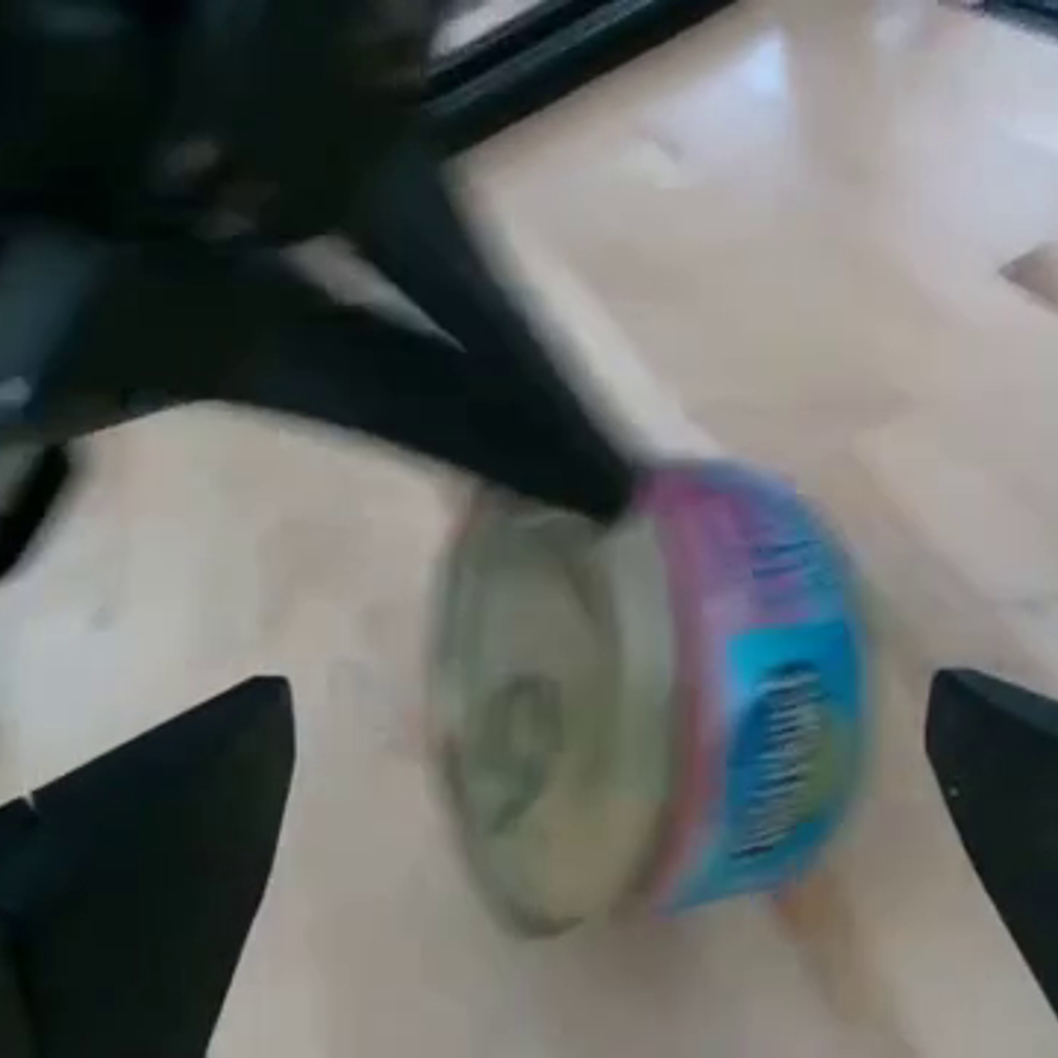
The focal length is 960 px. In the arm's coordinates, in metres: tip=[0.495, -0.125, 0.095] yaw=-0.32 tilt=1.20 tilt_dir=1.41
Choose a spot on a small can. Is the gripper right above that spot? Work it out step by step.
Small can: pixel (662, 692)
Going straight down, the gripper lands at: (678, 828)
Error right in the image ~ 0.003 m
Error up in the image ~ 0.013 m
Image right, in the arm's axes = (cos(yaw), sin(yaw)) = (cos(-0.32), sin(-0.32)) = (0.949, -0.315)
Image up, in the arm's axes = (-sin(yaw), cos(yaw)) = (0.315, 0.949)
Move = error right * image right + error up * image up = 0.003 * (0.949, -0.315) + 0.013 * (0.315, 0.949) = (0.007, 0.011) m
Target = tip + move = (0.495, -0.125) + (0.007, 0.011) = (0.502, -0.114) m
Distance to move = sqrt(0.007**2 + 0.011**2) = 0.013 m
Lined up (within 0.02 m)? 0.013 < 0.02, so yes
